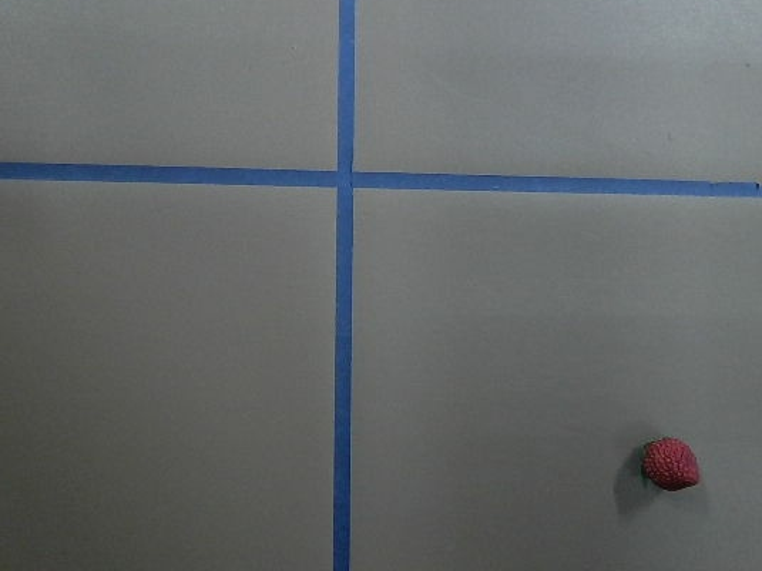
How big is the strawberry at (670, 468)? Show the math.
Physical size ≈ 3.0 cm
Endpoints: (670, 437), (670, 490)
Size in the image = 490 − 437 = 53 px
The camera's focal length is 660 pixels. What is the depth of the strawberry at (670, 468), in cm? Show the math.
Depth = focal length × physical size ÷ size in the image = 660 × 3.0 ÷ 53 = 37.4 cm
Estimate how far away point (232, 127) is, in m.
0.393
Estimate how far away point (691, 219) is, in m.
0.421
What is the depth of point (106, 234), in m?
0.385
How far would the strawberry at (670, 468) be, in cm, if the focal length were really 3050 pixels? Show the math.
Depth = focal length × physical size ÷ size in the image = 3050 × 3.0 ÷ 53 = 172.6 cm
